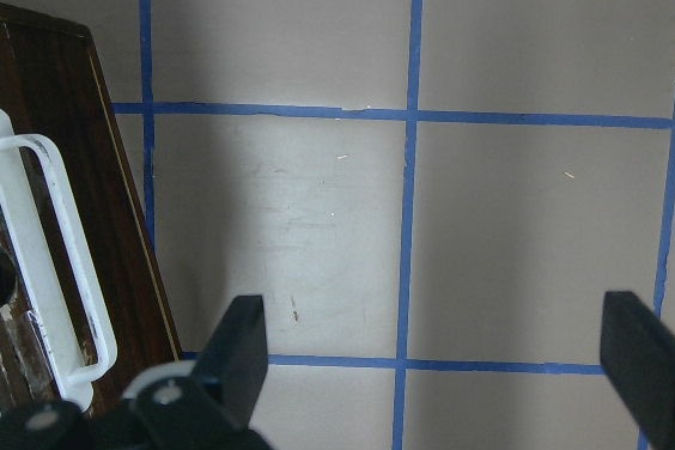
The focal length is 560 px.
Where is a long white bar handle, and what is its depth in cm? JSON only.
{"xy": [73, 376], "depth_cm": 36.0}
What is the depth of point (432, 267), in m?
0.519
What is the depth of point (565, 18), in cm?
48.7
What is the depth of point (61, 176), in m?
0.354
